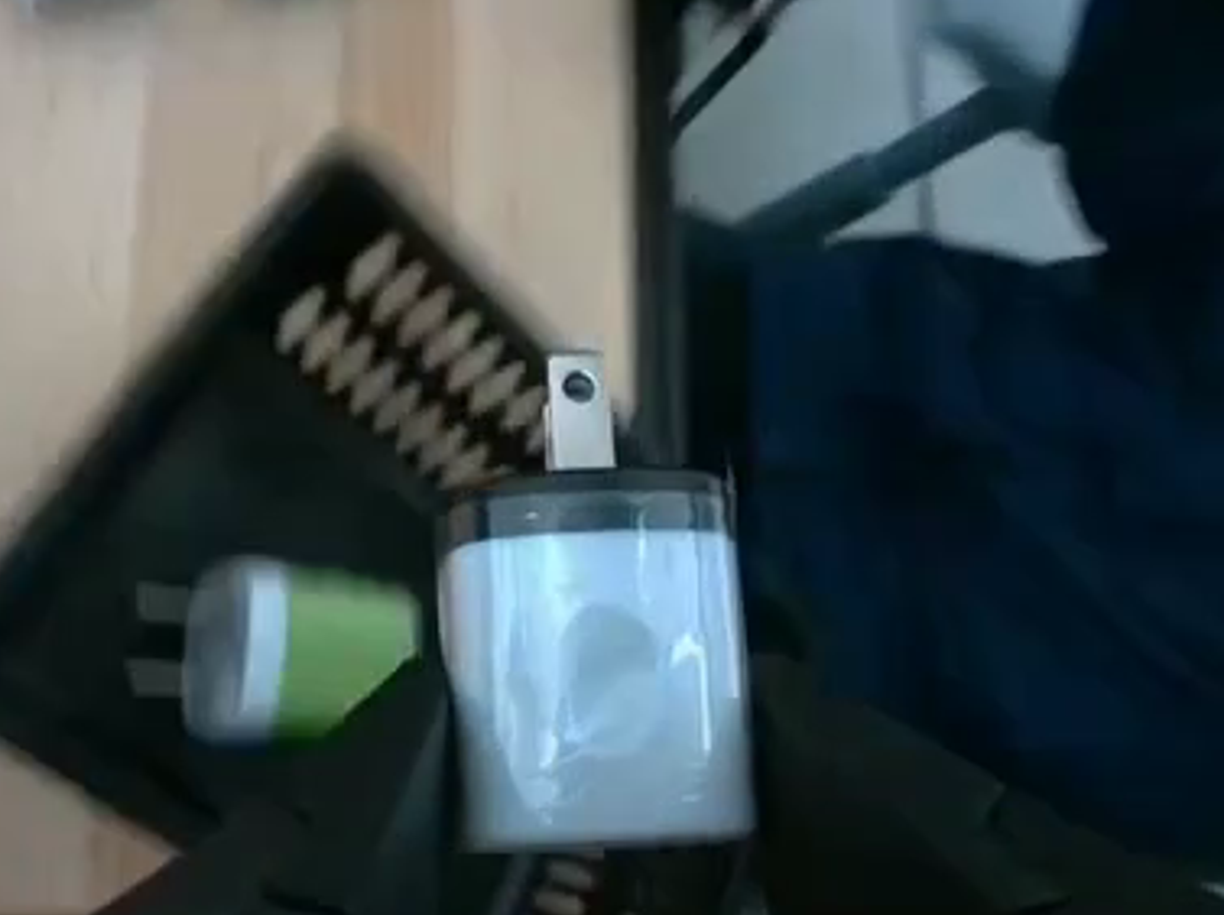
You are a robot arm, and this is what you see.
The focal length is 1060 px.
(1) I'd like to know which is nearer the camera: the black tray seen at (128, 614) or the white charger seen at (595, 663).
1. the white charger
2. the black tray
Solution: 1. the white charger
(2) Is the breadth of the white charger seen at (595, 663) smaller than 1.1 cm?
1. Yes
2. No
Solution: 2. No
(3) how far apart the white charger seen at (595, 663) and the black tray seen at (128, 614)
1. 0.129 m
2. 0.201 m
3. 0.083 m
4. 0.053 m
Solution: 1. 0.129 m
